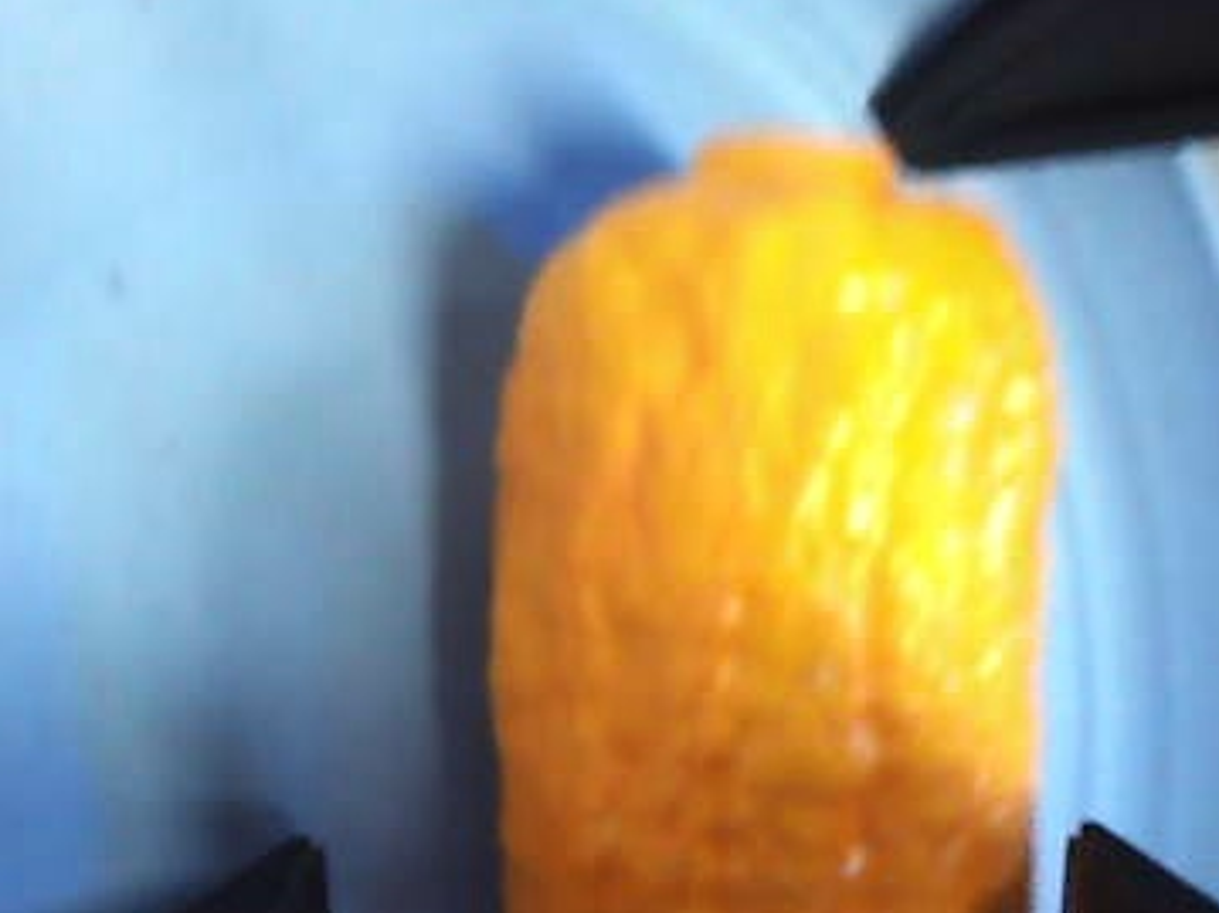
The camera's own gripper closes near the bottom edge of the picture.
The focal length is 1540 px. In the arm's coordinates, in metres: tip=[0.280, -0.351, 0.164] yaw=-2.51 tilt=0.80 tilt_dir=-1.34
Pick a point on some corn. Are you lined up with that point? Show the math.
Corn: pixel (762, 775)
Spot straight below the gripper: (714, 874)
Gap right in the image ≈ -0.003 m
Gap up in the image ≈ 0.005 m
Image right, in the arm's axes = (cos(yaw), sin(yaw)) = (cos(-2.51), sin(-2.51)) = (-0.807, -0.590)
Image up, in the arm's axes = (-sin(yaw), cos(yaw)) = (0.590, -0.807)
Move = gap right * image right + gap up * image up = -0.003 * (-0.807, -0.590) + 0.005 * (0.590, -0.807) = (0.005, -0.002) m
Target = tip + move = (0.280, -0.351) + (0.005, -0.002) = (0.285, -0.353) m
Distance to move = sqrt(0.005^2 + (-0.002)^2) = 0.005 m
Lined up (within 0.02 m)? 0.005 < 0.02, so yes
